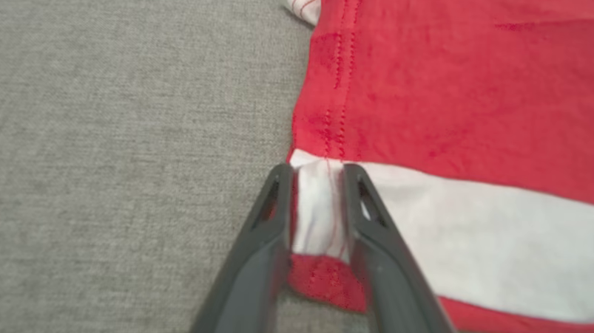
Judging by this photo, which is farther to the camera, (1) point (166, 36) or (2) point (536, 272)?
(1) point (166, 36)

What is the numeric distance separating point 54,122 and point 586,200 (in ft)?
0.542

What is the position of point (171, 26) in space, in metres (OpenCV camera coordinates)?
(-0.053, -0.059, 0.151)

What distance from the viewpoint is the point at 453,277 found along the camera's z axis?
97 mm

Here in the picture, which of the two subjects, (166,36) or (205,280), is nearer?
(205,280)

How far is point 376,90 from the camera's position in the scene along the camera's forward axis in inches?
4.61

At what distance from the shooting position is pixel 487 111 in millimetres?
113

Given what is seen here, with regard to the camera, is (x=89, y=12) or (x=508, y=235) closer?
(x=508, y=235)

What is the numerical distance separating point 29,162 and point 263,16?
0.346 feet

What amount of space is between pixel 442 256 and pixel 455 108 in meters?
0.047

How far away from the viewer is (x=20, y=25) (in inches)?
5.66

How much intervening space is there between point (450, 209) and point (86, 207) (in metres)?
0.102

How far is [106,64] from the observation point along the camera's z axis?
0.135 metres

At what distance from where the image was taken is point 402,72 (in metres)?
0.118

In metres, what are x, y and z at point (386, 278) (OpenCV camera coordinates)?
(0.016, 0.020, 0.068)

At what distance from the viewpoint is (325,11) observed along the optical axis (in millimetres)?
136

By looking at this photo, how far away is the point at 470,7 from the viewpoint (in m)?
0.121
